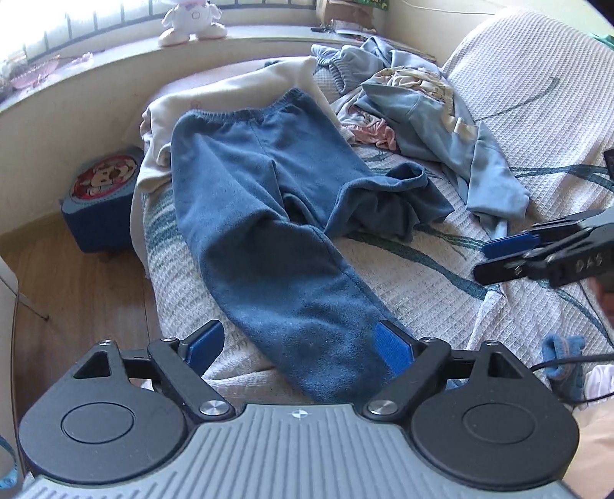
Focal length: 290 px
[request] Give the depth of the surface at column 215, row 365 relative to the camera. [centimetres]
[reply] 21.8
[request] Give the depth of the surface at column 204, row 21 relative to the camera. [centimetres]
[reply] 55.2
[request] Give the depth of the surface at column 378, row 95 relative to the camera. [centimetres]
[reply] 44.7
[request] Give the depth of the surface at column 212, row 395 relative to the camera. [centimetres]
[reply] 6.4
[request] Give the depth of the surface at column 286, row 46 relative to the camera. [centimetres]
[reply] 66.2
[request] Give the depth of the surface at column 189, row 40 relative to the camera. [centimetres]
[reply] 57.9
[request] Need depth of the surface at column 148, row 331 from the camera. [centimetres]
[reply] 60.6
